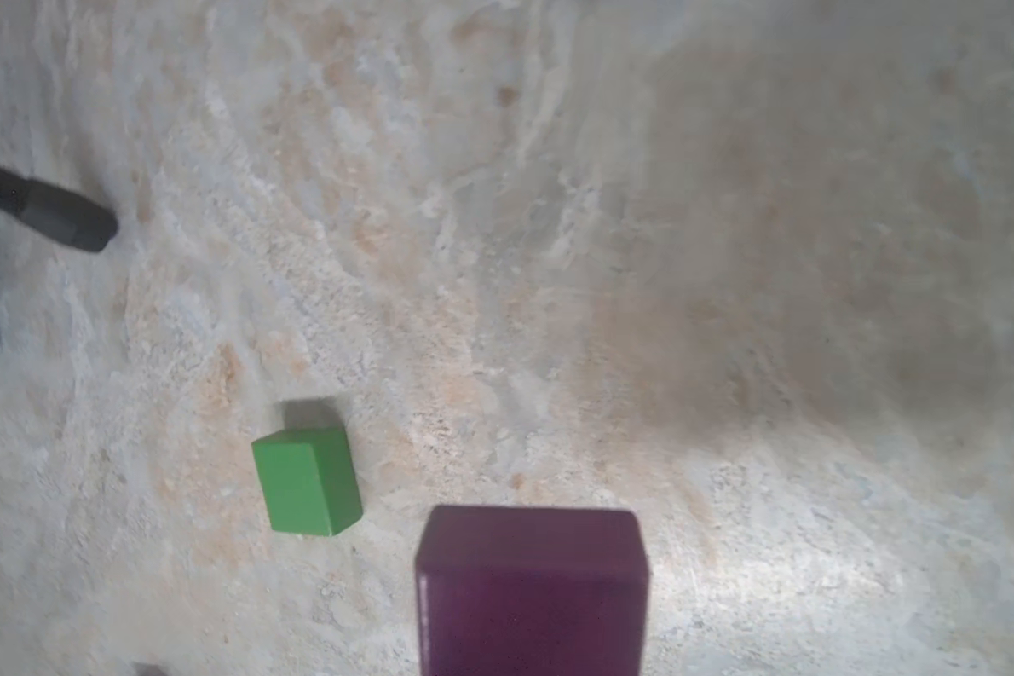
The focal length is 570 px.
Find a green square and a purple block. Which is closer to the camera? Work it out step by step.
Green square: pixel (303, 482), depth: about 19.3 cm
Purple block: pixel (531, 613), depth: about 7.5 cm
Compare the depths: 7.5 < 19.3
Closer: purple block
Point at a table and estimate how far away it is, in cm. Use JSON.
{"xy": [968, 305], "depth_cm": 11.3}
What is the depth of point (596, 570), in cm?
7.4
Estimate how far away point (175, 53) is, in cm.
18.7
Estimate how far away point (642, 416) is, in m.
0.15
